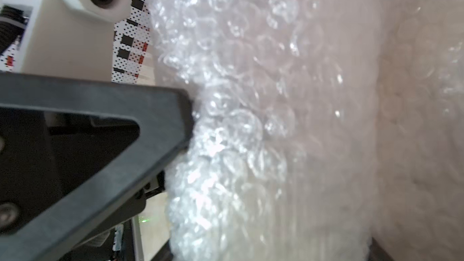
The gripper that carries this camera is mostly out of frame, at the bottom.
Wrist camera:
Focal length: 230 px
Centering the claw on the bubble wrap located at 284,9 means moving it 4 mm right and 87 mm up.
